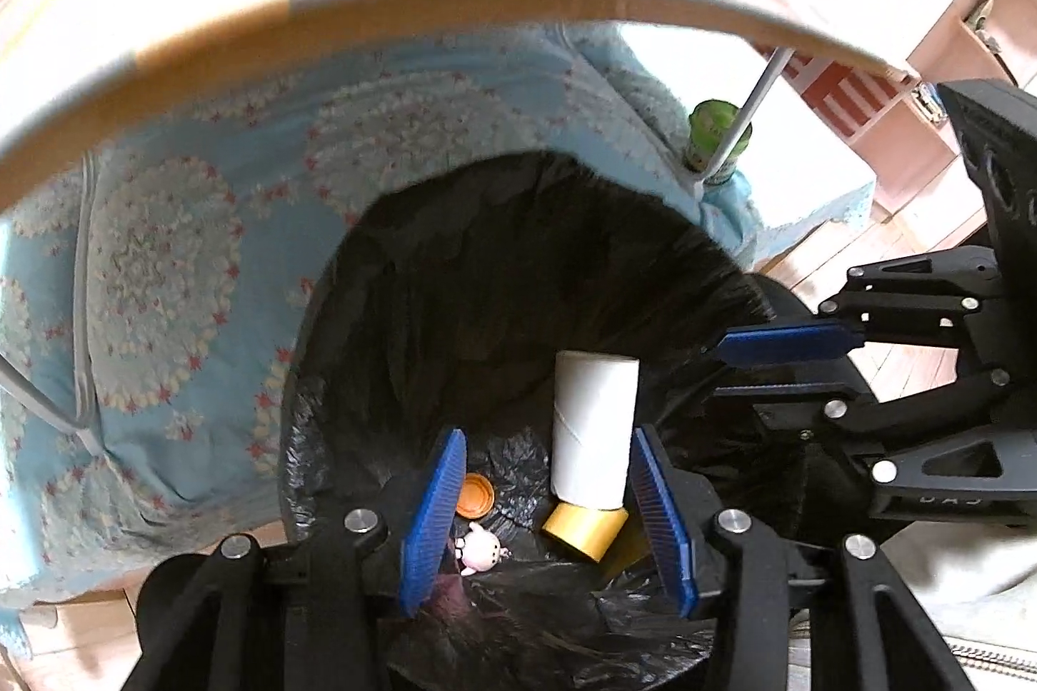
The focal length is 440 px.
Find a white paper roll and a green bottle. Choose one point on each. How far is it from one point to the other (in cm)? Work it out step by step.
White paper roll: pixel (593, 437), depth ~ 27.5 cm
Green bottle: pixel (713, 141), depth ~ 42.5 cm
Difference in the image plane ~ 31.3 cm
Depth difference = 42.5 - 27.5 = 15.0 cm
Straight-line distance = sqrt(difference in the image plane**2 + depth difference**2) = sqrt(31.3**2 + 15.0**2) = 34.7 cm
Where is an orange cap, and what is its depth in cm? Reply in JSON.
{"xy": [475, 495], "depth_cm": 27.5}
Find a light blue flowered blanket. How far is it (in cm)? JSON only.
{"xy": [181, 241], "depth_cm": 26.6}
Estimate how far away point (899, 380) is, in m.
1.140
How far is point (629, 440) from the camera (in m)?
0.275
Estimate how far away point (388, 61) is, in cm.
38.9
